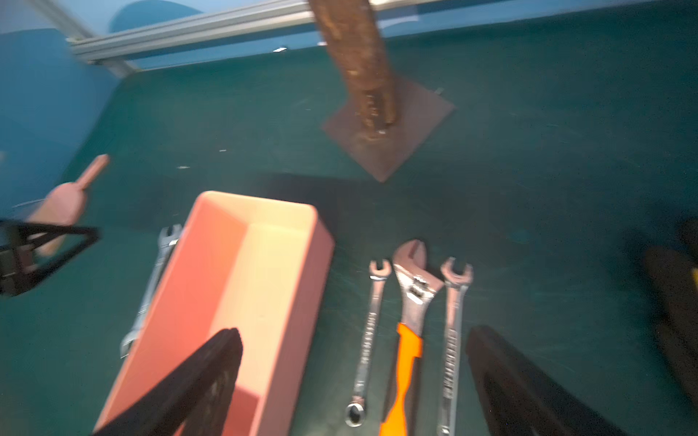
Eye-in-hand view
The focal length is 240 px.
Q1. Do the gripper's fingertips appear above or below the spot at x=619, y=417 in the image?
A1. The gripper's fingertips appear above the spot at x=619, y=417 in the image.

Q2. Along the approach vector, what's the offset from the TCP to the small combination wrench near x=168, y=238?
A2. The small combination wrench near x=168, y=238 is 0.276m ahead.

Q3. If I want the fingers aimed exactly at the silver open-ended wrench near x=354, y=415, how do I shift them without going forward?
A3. Shift it 0.006m right and 0.191m down.

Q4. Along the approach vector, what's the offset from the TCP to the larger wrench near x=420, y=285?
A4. 0.141m.

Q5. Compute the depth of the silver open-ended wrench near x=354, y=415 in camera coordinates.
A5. About 0.243m.

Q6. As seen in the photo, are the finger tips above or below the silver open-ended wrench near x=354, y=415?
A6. In the photo, the finger tips are above the silver open-ended wrench near x=354, y=415.

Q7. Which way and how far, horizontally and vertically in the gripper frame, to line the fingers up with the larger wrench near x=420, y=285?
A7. Move the gripper 0.077m right and 0.097m down.

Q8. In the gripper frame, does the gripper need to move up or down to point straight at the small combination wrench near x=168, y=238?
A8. You'd move down.

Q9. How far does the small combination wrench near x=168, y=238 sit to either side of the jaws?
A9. 0.298m left.

